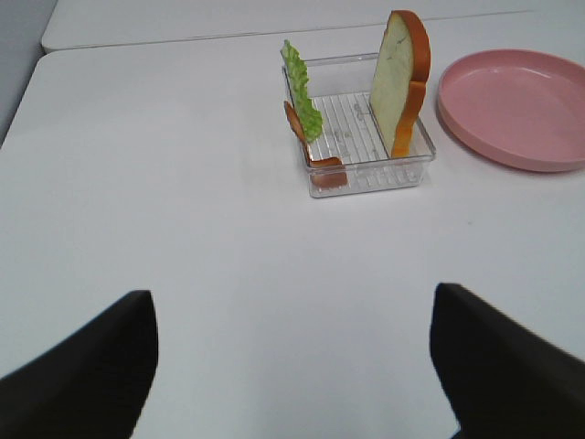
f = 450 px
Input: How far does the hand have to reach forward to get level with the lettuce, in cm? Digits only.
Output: 41.0
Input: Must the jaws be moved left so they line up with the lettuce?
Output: no
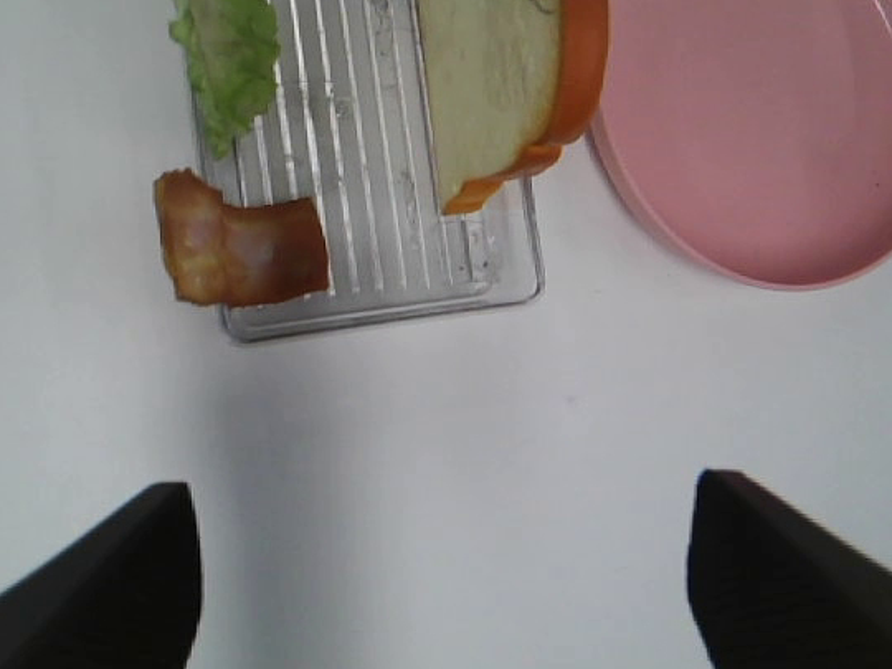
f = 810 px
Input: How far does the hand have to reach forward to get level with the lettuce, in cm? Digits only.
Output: 25.9
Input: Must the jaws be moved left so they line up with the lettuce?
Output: yes
